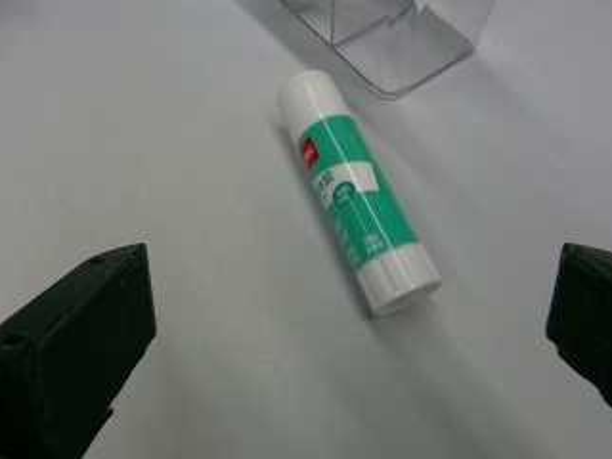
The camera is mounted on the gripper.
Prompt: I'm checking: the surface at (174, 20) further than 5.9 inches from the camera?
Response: yes

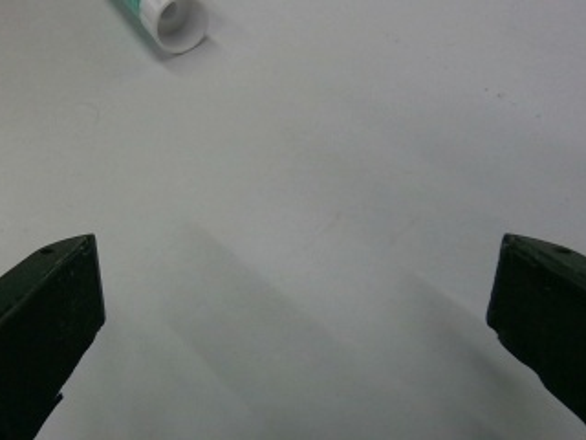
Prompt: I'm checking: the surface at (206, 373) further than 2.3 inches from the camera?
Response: yes

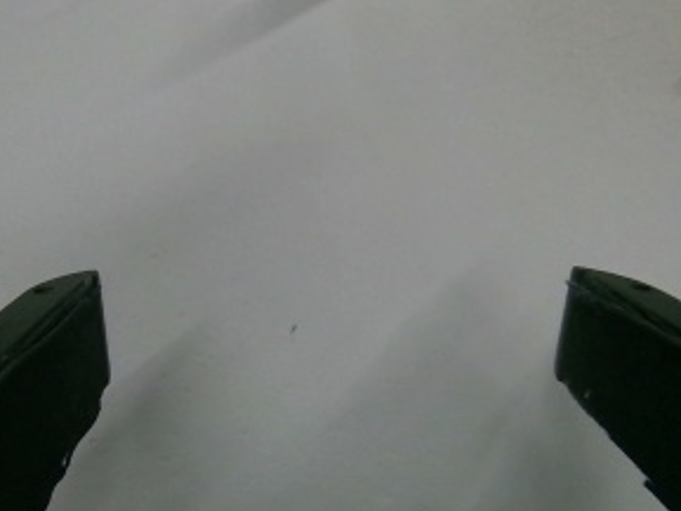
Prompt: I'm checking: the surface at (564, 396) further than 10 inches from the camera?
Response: no

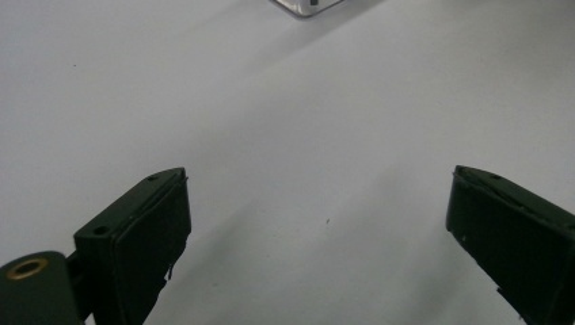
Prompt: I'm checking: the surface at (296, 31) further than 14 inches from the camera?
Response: no

